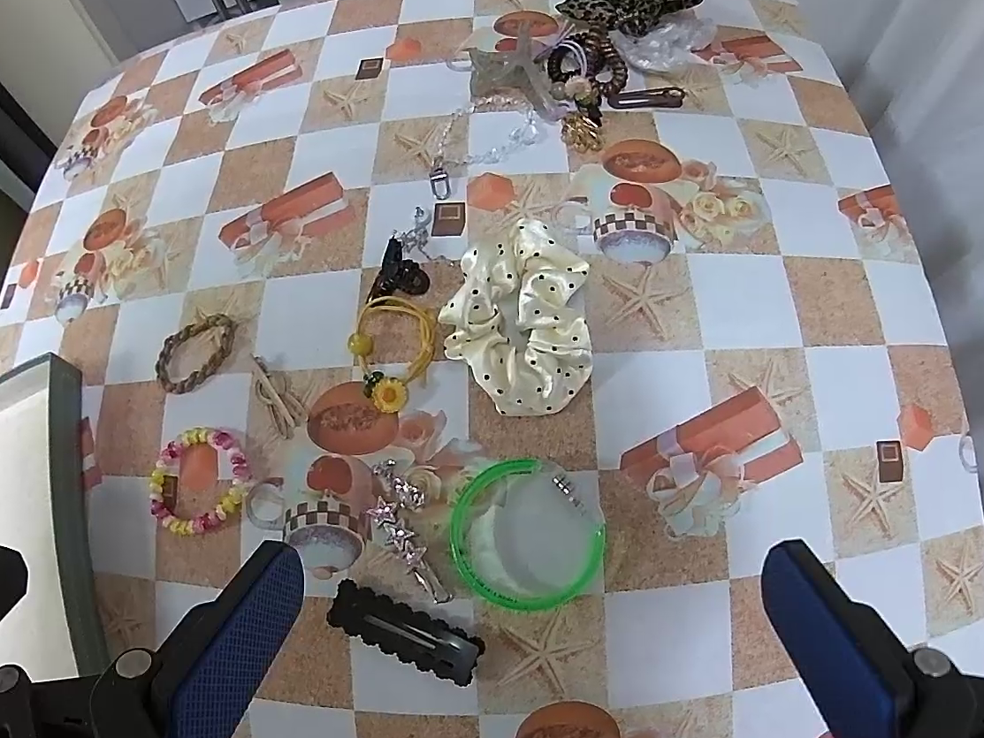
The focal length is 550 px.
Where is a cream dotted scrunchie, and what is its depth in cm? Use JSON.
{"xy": [517, 333], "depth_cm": 28.5}
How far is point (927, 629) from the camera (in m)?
0.244
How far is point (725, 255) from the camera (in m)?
0.319
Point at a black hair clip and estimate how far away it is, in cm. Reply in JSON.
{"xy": [404, 632], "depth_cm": 25.0}
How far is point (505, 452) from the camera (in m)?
0.285
